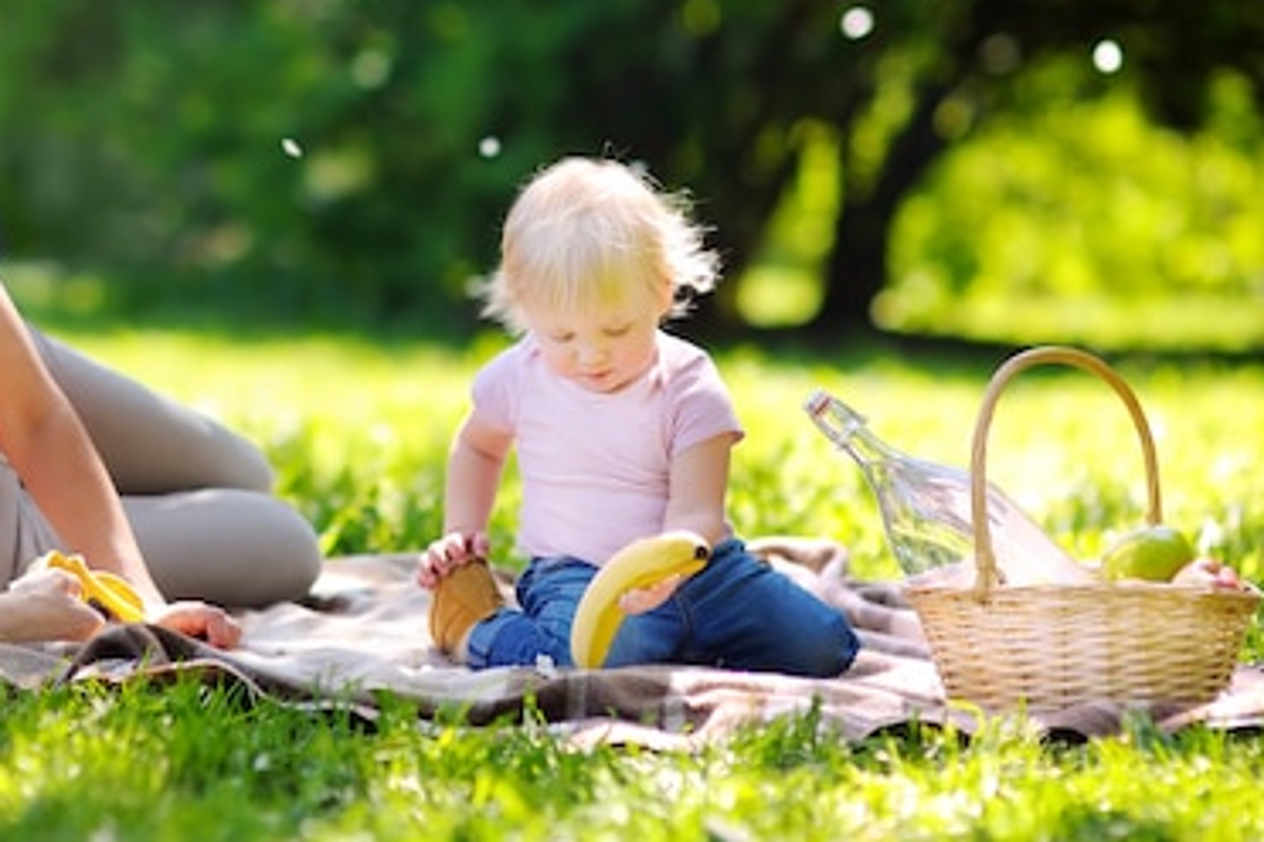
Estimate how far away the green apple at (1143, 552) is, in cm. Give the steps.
Edge pixels: (1103, 555), (1196, 555)
Physical size ≈ 14.0 cm
Size in pixels = 1196 − 1103 = 93 px
Focal length ≈ 2570 px
Distance from the camera = focal length × physical size ÷ size in pixels = 2570 × 14.0 ÷ 93 = 386.9 cm
